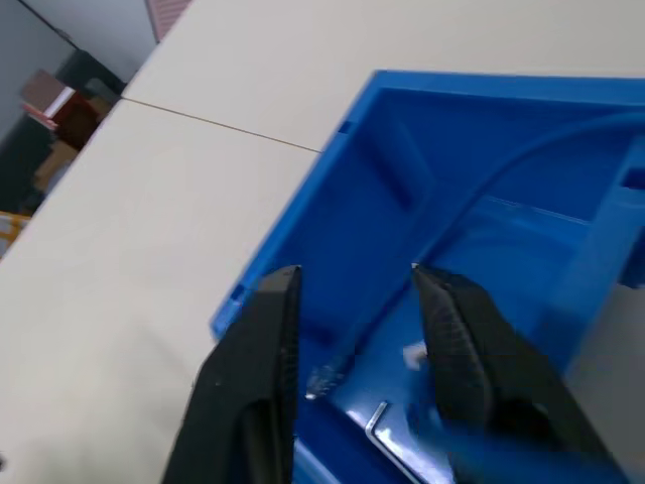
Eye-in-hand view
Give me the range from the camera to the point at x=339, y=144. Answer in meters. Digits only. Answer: 0.182
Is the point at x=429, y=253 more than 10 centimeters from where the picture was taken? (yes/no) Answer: Yes.
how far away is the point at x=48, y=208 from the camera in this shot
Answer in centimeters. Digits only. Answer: 63.1
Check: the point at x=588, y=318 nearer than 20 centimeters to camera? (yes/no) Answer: Yes.
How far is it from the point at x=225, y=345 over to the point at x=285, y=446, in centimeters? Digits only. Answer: 1.9
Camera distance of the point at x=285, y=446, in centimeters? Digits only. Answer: 6.4
